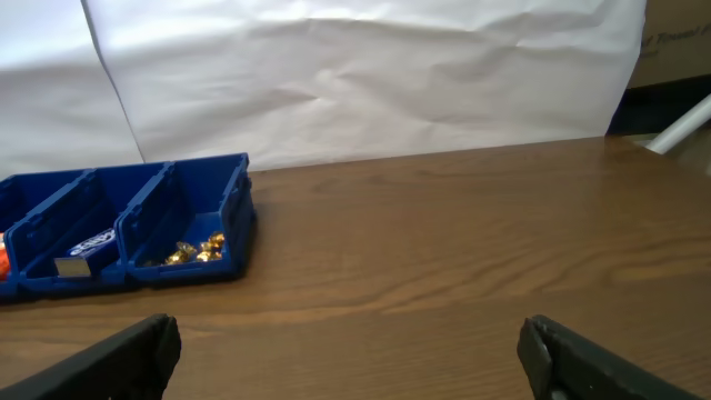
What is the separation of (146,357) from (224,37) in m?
0.520

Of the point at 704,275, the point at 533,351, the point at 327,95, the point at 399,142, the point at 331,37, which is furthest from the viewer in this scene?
the point at 399,142

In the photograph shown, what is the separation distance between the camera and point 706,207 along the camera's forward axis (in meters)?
0.443

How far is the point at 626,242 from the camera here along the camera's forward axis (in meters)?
0.392

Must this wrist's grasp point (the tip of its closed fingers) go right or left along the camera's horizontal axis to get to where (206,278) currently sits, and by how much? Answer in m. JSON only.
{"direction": "left", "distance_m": 0.149}

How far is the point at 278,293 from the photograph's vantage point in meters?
0.358

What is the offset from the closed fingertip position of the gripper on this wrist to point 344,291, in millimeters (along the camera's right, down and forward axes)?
(-9, 55, 255)

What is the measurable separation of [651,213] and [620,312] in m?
0.200

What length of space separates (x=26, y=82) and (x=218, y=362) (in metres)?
0.518

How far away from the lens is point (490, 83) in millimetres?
585

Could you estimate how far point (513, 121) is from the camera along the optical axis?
0.623 meters

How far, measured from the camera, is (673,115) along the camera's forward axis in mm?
750

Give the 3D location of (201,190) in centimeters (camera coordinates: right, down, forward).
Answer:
(-20.1, -1.7, 48.1)

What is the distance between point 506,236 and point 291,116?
36.1cm

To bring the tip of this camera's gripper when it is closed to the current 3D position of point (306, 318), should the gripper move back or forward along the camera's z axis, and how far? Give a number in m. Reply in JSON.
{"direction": "forward", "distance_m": 0.228}

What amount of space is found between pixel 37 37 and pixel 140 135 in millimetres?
170

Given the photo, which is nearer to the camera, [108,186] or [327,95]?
[108,186]

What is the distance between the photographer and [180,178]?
18.31 inches

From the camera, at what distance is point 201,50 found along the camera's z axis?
51.3 centimetres

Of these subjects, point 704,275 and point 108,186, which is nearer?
point 704,275

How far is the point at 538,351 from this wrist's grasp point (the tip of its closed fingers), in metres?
0.047

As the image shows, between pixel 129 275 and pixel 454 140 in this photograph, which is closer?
pixel 129 275

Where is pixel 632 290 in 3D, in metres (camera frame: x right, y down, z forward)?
(0.256, 0.080, 0.331)

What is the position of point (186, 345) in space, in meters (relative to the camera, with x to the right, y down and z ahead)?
(-0.143, 0.121, 0.309)

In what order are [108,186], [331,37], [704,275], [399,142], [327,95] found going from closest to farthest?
[704,275]
[108,186]
[331,37]
[327,95]
[399,142]

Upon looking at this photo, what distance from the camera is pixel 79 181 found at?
423mm

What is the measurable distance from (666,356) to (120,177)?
23.04 inches
